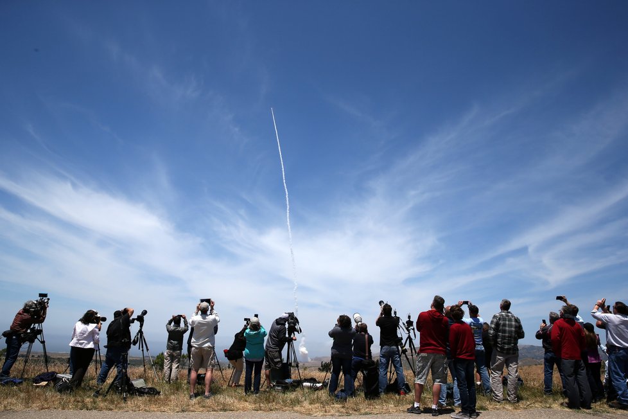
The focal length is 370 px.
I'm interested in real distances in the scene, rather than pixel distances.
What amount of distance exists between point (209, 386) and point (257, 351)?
1346 mm

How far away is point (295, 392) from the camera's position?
8.90 meters

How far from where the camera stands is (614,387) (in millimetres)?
7910

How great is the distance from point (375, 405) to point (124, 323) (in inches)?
245

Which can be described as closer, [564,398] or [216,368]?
[564,398]

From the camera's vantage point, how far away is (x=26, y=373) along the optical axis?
11070mm

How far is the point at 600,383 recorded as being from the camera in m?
8.61

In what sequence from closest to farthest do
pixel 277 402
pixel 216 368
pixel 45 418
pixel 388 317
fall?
pixel 45 418
pixel 277 402
pixel 388 317
pixel 216 368

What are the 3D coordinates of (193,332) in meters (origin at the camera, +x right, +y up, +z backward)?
(-2.87, -2.93, -8.76)

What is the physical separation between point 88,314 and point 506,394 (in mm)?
10248

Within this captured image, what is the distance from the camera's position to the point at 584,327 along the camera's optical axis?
29.5 feet

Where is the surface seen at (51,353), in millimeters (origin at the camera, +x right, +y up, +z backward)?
(-19565, -10752, -27391)

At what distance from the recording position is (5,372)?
30.1ft

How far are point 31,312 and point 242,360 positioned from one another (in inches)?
226

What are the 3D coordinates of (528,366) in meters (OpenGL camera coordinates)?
(12.78, -9.34, -21.84)

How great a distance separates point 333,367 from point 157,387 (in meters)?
4.64

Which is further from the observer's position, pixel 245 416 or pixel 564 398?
pixel 564 398

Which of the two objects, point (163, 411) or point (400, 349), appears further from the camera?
point (400, 349)

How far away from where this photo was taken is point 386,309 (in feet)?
30.6

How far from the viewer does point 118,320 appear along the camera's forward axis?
904cm

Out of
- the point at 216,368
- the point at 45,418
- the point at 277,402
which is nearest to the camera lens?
the point at 45,418

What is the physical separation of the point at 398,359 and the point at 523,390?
11.0ft

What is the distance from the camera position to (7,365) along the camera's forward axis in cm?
923
